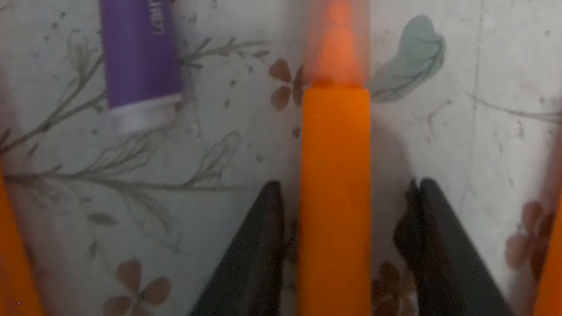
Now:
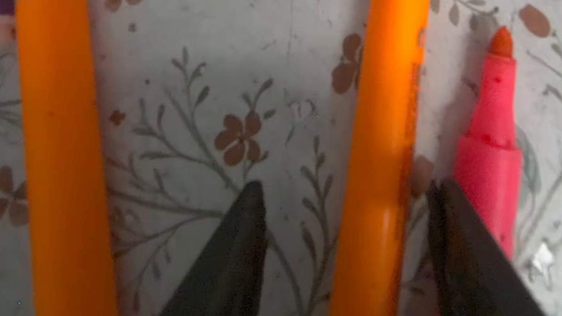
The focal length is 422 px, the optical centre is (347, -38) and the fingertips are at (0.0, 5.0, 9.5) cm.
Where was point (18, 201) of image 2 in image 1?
[142, 305]
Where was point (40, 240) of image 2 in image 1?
out of view
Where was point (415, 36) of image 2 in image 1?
out of view
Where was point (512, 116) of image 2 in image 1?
out of view
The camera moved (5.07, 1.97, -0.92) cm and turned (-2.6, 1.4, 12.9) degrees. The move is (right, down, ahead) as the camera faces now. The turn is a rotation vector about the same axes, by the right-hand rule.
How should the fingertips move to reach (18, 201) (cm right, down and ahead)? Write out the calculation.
Match in image 1: (142, 305)
Lens distortion: small
Corrected for the turn = (142, 305) rotated by (2.6, -1.4, -12.9) degrees = (215, 314)
Shift in x = 215 − 18 = 197 px
Pixels from centre = 215 − 347 = -132 px
Depth = (focal length × move right − pixels from centre × move ahead) / shift = (422 × 5.07 − (-132) × (-0.92)) / 197 = (2139.54 − 121.44) / 197 = 2018.1 / 197 = 10.2 cm
Right of the camera ≈ -8.0 cm
Down from the camera ≈ 5.4 cm
From the fingertips = (right, down, depth) − fingertips = (-8.0, 5.4, 10.2) − (0.0, 5.0, 9.5) = (-8.0, 0.4, 0.7) cm
Between the fingers? no
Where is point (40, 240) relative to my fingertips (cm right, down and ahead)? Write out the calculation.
Match in image 1: out of view, so can't triangulate
Estimated depth ≈ 9.3 cm
Right of the camera ≈ -6.8 cm
Down from the camera ≈ 5.7 cm
From the fingertips = (right, down, depth) − fingertips = (-6.8, 5.7, 9.3) − (0.0, 5.0, 9.5) = (-6.8, 0.7, -0.2) cm
Between the fingers? no
